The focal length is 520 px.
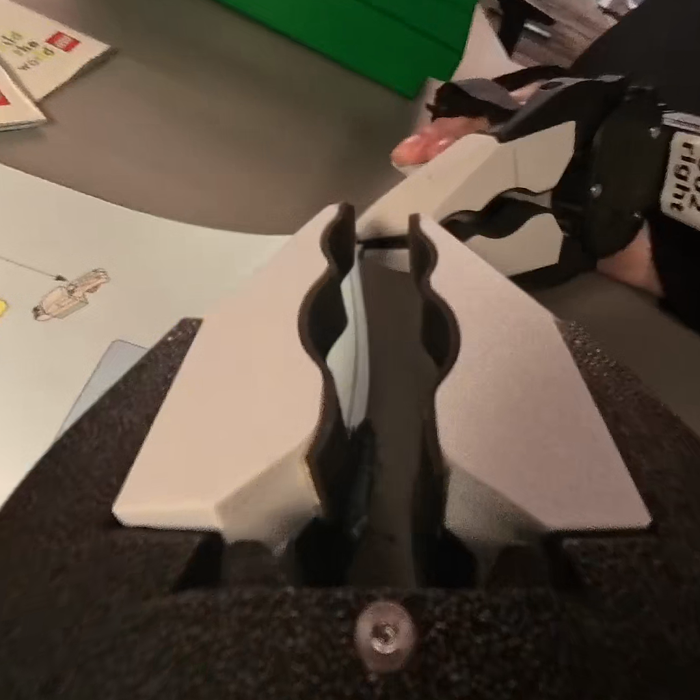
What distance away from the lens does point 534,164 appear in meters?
0.190

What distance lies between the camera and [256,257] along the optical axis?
9.11 inches

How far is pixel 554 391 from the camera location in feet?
0.267

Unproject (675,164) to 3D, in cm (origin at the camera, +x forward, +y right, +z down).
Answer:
(22.0, 14.9, -8.6)

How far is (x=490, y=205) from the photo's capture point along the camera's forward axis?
21.5 centimetres

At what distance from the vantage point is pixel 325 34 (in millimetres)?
357

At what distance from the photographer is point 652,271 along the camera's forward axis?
0.340m

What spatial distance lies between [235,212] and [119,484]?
0.191 m

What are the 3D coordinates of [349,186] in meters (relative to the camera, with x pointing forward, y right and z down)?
(0.289, 0.000, -0.097)

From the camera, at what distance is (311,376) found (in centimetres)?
8.5

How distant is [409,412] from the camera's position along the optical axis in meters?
0.216

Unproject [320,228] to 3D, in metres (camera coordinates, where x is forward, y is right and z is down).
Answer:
(0.119, -0.007, -0.030)

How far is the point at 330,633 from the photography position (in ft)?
0.180
